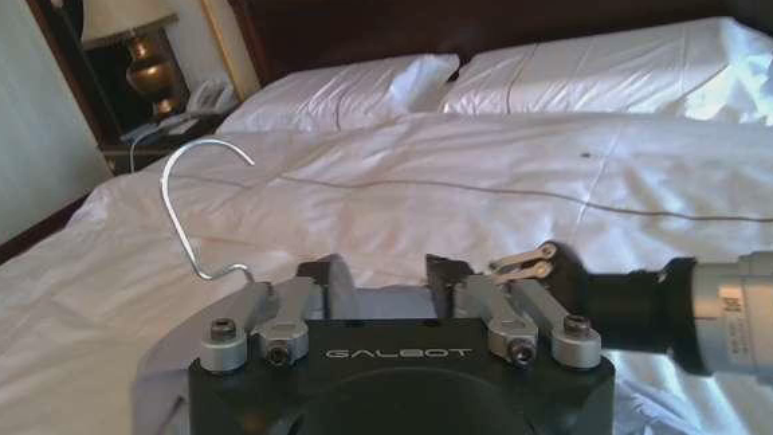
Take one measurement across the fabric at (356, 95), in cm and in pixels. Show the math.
Physical size ~ 77.4 cm
Endpoints: (233, 114), (444, 82)
Apparent size = sqrt((444 - 233)**2 + (114 - 82)**2) = 213 px
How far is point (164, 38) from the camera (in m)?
2.671
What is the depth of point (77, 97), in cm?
344.6
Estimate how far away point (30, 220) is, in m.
3.271
